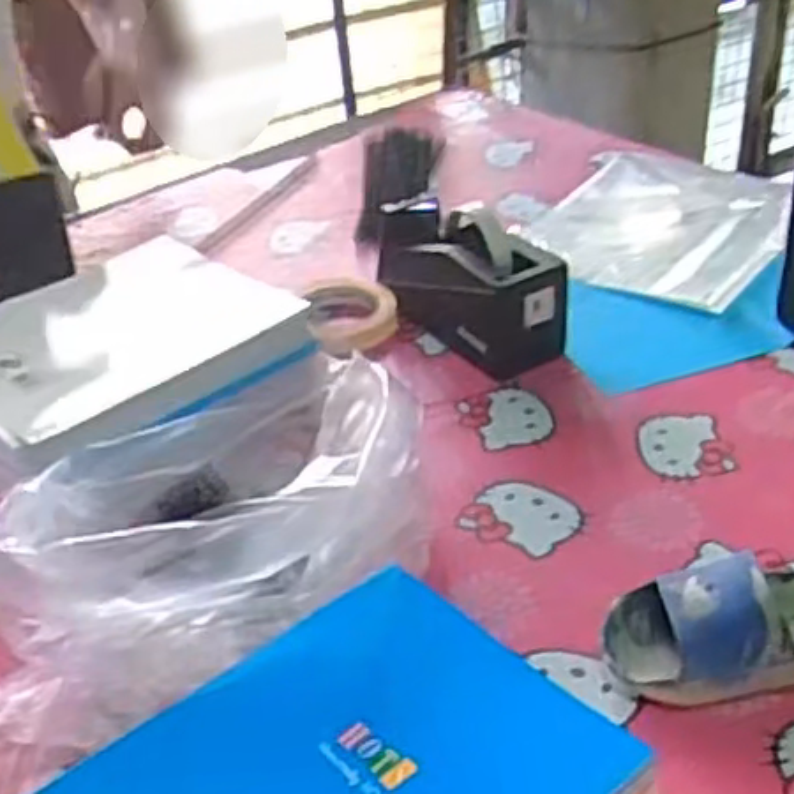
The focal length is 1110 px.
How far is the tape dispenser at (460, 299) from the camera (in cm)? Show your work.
Opposite edges: (379, 214), (566, 337)
True size ≈ 20.2 cm
Size in pixels = sqrt((566 - 379)^2 + (337 - 214)^2) = 224 px
Distance = focal length * true size / size in pixels = 1110 * 20.2 / 224 = 100.1 cm
